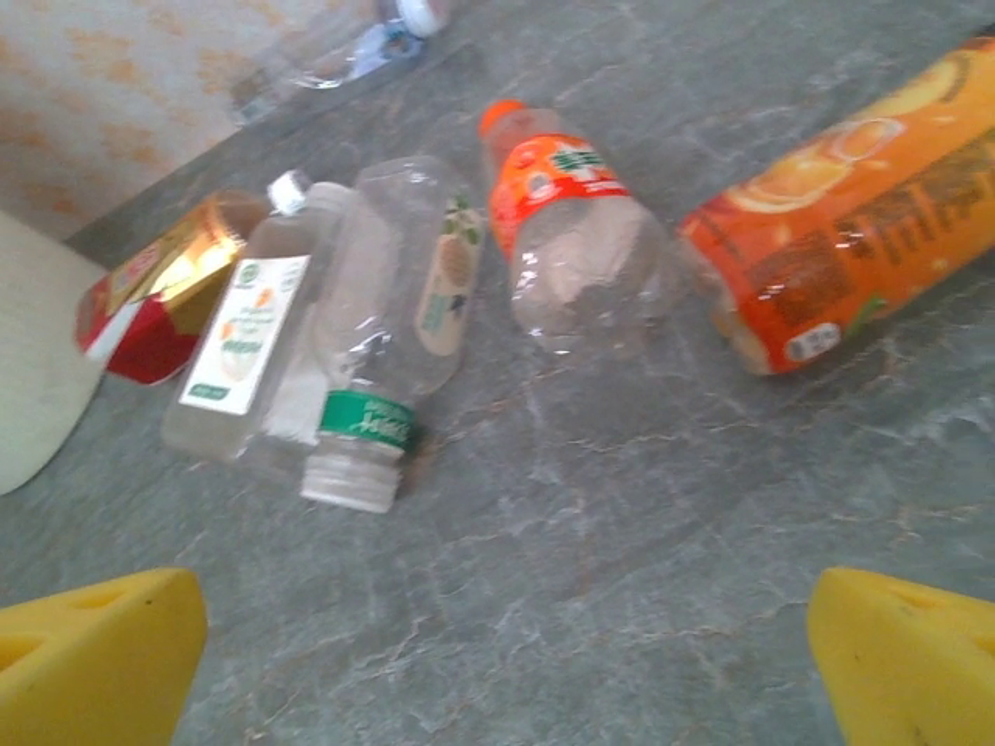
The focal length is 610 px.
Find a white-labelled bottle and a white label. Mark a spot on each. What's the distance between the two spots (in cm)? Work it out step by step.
White-labelled bottle: at (401, 275), depth ≈ 26.8 cm
White label: at (251, 317), depth ≈ 31.7 cm
Offset across the image ≈ 8.8 cm
Depth offset = 31.7 - 26.8 = 4.9 cm
Total distance = sqrt(offset across the image^2 + depth offset^2) = sqrt(8.8^2 + 4.9^2) = 10.1 cm
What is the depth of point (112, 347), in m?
0.38
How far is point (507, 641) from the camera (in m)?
0.23
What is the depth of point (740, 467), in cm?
21.5
